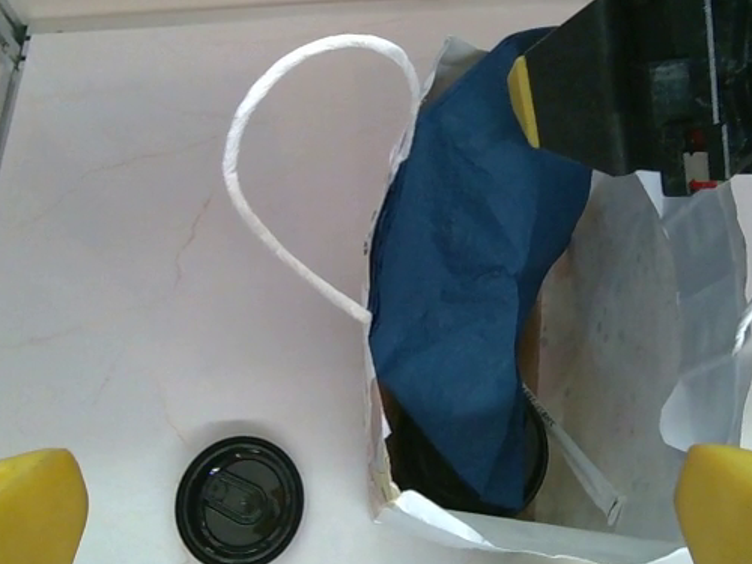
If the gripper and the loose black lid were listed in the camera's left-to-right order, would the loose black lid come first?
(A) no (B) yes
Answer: B
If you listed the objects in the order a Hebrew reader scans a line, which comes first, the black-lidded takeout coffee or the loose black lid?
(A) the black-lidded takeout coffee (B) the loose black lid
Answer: A
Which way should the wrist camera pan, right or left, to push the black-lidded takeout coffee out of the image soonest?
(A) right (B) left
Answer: B
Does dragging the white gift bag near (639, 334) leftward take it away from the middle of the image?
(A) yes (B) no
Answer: B
